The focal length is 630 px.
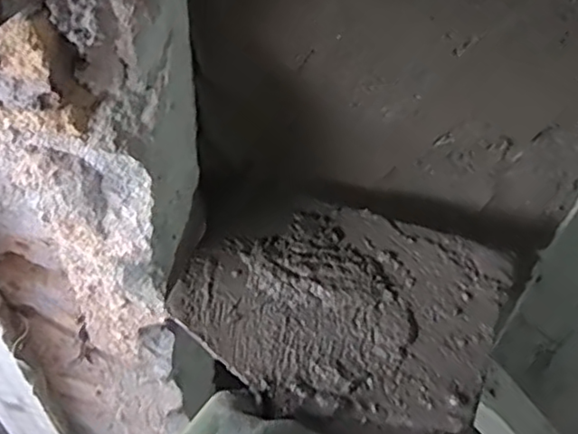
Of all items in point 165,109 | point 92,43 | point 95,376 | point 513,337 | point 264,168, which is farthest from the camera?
point 513,337

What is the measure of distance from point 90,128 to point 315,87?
0.190 meters

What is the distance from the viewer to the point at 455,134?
0.522m

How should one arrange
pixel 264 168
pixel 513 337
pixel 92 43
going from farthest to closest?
pixel 513 337 → pixel 264 168 → pixel 92 43

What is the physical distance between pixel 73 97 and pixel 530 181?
0.374 meters

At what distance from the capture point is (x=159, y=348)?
0.590 meters

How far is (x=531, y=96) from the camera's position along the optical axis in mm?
482

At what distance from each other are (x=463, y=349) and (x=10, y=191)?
1.179ft

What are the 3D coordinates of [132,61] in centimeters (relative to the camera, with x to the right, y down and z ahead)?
(-10.3, -10.2, 40.5)

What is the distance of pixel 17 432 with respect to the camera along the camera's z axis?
2.729 ft

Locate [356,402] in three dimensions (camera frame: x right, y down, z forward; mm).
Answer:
(48, 132, 456)

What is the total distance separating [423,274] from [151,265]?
218mm

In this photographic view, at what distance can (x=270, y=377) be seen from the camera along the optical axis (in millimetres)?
472

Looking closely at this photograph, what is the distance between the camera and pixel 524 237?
593 millimetres

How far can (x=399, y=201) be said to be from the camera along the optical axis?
0.593 metres

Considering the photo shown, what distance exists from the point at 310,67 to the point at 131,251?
0.658 ft

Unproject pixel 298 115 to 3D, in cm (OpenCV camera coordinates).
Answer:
(0.7, -8.7, 54.1)

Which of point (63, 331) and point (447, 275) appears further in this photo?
point (63, 331)

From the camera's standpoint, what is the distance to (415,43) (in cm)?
46.7

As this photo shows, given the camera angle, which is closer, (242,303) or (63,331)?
(242,303)

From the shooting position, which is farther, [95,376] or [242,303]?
[95,376]

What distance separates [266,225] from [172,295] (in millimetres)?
132

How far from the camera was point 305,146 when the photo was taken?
563 millimetres
